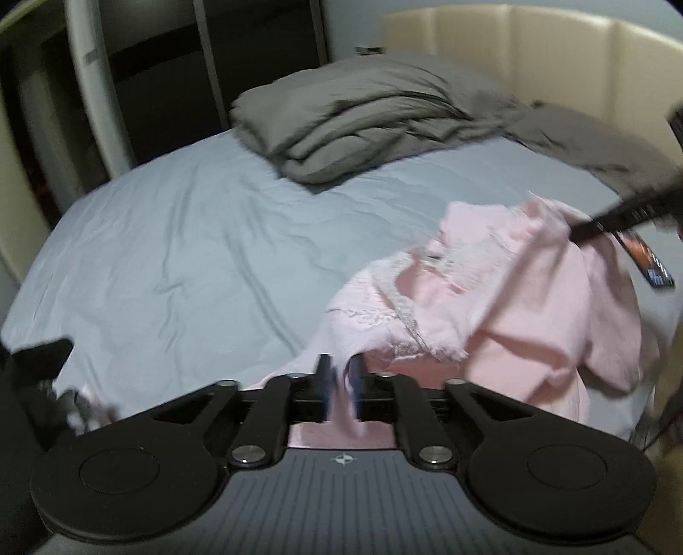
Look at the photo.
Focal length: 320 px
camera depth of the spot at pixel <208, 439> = 6.3 centimetres
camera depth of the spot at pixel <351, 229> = 52.0 centimetres
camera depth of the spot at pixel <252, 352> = 34.2 centimetres
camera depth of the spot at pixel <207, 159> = 101.3 centimetres
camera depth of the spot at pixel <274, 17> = 175.6 centimetres
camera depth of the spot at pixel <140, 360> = 34.7 centimetres
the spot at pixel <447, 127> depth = 79.9 centimetres
